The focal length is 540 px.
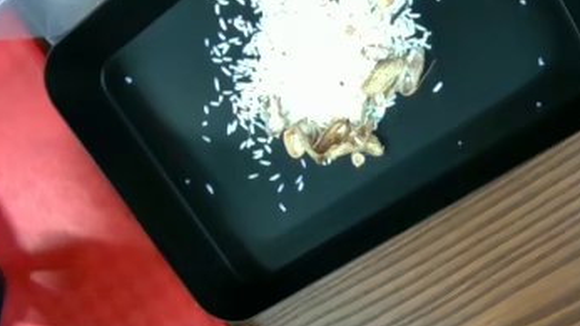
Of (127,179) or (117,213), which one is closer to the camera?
(127,179)

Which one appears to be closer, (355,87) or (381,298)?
(355,87)

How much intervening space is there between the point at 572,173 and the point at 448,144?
7.2 centimetres

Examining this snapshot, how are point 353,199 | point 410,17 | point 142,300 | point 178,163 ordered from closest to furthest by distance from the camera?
point 410,17 < point 353,199 < point 178,163 < point 142,300

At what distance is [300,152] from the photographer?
32.5 cm

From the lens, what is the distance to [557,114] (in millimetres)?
286

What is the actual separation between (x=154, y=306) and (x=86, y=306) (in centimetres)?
5.1

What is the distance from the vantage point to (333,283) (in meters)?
0.341

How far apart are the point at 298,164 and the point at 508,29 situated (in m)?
0.140

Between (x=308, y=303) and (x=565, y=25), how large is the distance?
223 mm

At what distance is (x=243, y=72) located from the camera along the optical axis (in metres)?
0.326

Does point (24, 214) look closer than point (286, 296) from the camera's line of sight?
No

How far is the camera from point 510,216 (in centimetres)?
30.7

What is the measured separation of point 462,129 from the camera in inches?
11.92

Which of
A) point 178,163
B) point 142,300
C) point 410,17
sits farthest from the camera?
point 142,300

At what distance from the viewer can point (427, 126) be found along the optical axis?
307 mm

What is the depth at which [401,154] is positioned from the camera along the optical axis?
0.313 metres

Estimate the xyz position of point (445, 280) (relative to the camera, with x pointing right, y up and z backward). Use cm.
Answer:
(9.7, -7.2, -32.3)

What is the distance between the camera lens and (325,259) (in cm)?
32.9

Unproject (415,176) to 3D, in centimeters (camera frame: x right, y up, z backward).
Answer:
(7.4, -0.8, -31.4)

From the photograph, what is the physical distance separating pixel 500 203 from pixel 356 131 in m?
0.094

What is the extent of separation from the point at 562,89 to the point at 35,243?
13.73 inches

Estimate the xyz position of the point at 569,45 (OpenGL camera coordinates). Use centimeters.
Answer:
(15.0, 6.3, -28.2)
